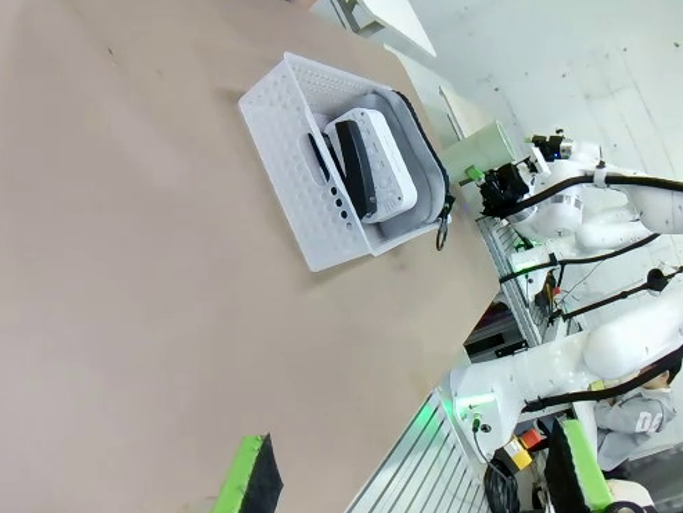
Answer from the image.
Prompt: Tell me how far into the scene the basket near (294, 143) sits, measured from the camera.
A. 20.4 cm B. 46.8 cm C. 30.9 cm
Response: B.

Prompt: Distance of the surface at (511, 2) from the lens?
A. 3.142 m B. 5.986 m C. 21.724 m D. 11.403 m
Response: A.

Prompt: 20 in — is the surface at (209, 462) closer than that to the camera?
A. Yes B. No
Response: A.

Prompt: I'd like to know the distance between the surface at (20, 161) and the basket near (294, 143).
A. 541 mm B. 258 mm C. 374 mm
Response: B.

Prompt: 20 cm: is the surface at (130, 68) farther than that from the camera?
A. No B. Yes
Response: B.

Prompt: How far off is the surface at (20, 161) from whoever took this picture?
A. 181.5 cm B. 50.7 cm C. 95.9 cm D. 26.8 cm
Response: D.

